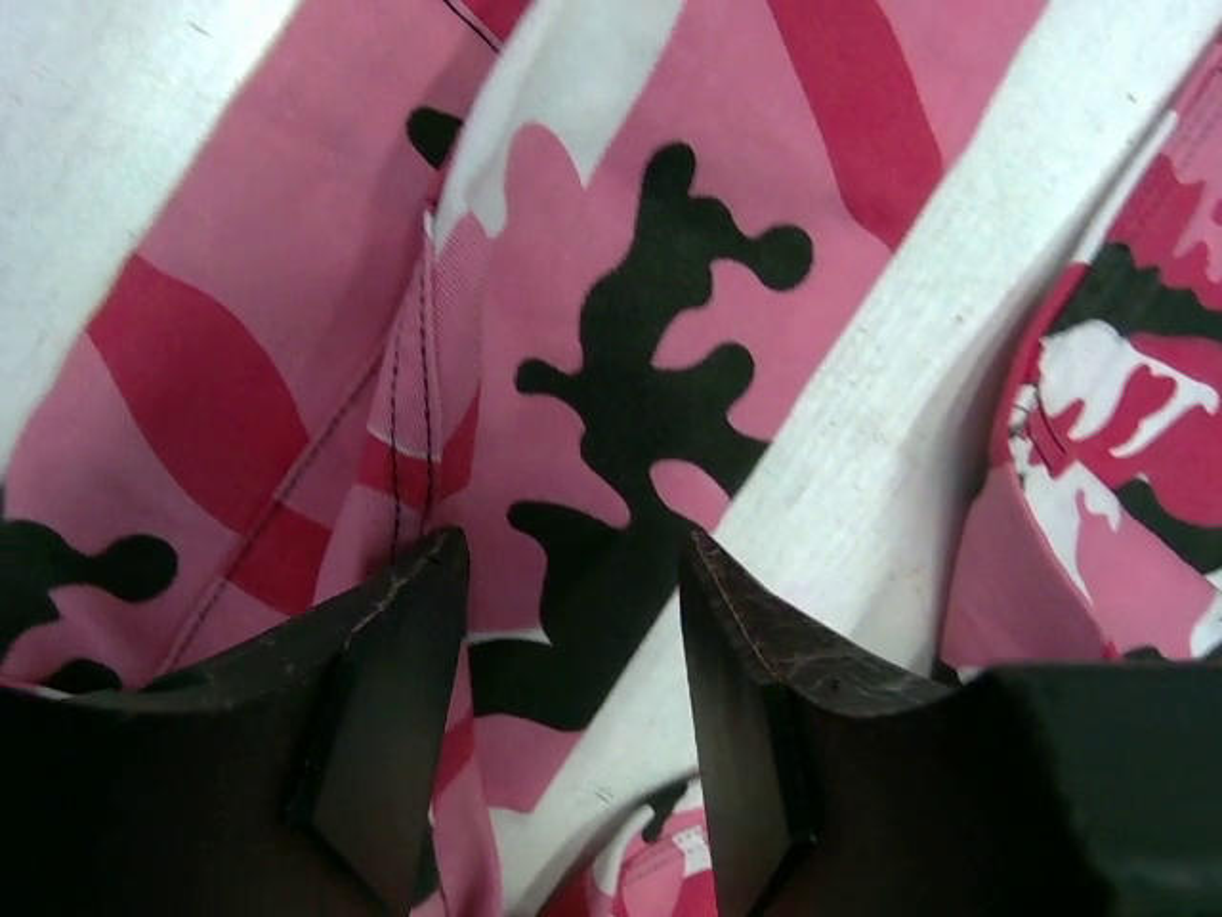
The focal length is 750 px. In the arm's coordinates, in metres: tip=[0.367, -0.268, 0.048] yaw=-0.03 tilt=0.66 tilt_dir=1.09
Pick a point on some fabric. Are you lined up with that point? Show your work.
Fabric: pixel (1089, 554)
Going straight down, the gripper lands at: (547, 509)
Gap right in the image ≈ 0.183 m
Gap up in the image ≈ -0.040 m
Image right, in the arm's axes = (cos(yaw), sin(yaw)) = (cos(-0.03), sin(-0.03)) = (1.000, -0.030)
Image up, in the arm's axes = (-sin(yaw), cos(yaw)) = (0.030, 1.000)
Move = gap right × image right + gap up × image up = 0.183 × (1.000, -0.030) + (-0.040) × (0.030, 1.000) = (0.182, -0.045) m
New position = tip + move = (0.367, -0.268) + (0.182, -0.045) = (0.549, -0.313) m
Distance to move = √(0.182² + (-0.045)²) = 0.187 m
Lined up (within 0.02 m)? 0.187 ≥ 0.02, so no
